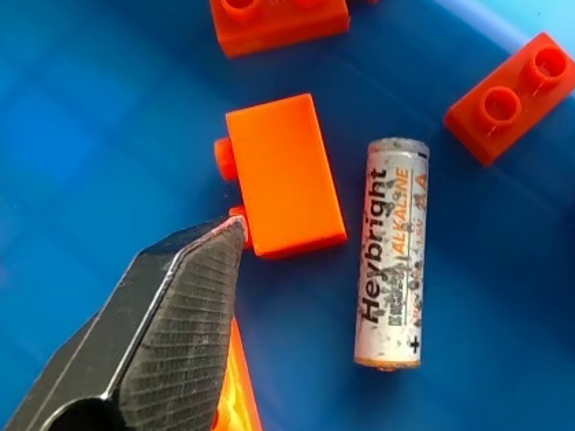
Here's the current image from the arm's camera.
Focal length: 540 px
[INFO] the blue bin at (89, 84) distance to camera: 14cm.
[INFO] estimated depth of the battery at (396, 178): 12cm.
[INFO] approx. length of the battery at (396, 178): 5cm.
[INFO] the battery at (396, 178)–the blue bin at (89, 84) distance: 8cm.
